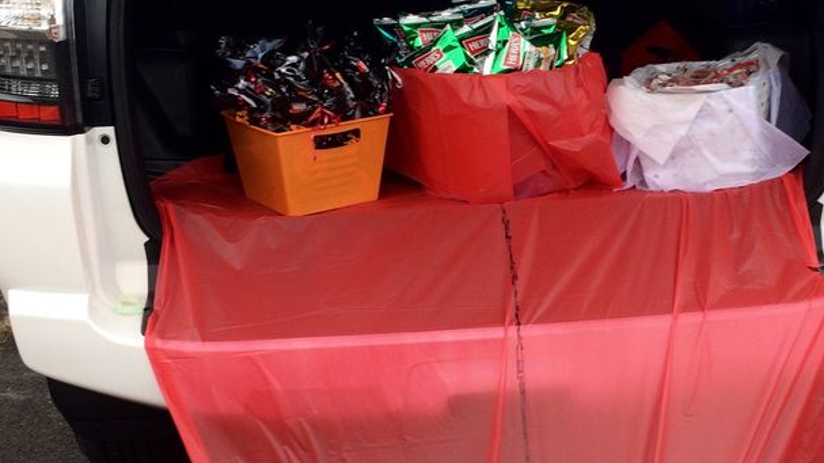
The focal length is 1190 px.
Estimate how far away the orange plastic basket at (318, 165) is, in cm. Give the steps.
Endpoints: (230, 145), (387, 145)
Real span ≈ 34.2 cm
Span in pixels = 387 - 230 = 157 px
Distance from the camera = focal length × real span / span in pixels = 1190 × 34.2 / 157 = 259.2 cm
